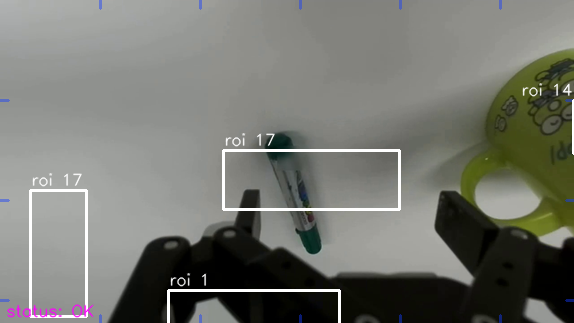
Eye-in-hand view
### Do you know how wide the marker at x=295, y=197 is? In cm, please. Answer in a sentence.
The breadth of the marker at x=295, y=197 is about 1.9 centimetres.

